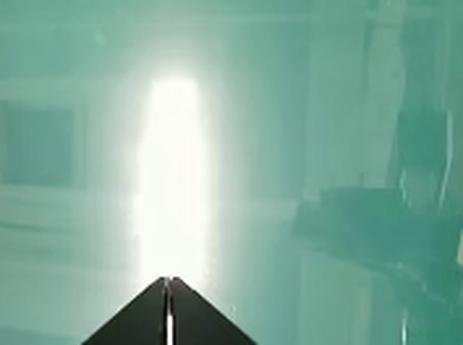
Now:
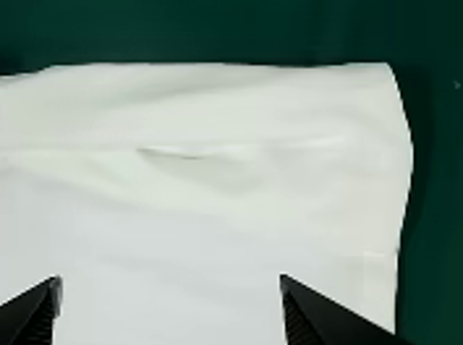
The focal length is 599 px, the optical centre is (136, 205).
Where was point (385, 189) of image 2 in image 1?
out of view
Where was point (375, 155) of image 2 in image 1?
out of view
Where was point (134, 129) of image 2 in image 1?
out of view
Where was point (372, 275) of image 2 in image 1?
out of view
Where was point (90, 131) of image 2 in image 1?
out of view
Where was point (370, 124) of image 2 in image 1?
out of view
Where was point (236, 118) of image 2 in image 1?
out of view
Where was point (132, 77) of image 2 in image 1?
out of view
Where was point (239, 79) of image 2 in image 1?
out of view
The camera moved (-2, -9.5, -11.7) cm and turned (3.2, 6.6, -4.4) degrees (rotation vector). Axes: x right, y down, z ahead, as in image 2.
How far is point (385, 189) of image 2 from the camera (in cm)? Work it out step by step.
In image 1: out of view, so can't triangulate
Depth ≈ 36.9 cm
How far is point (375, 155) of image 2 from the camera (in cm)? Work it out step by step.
In image 1: out of view, so can't triangulate
Depth ≈ 36.7 cm
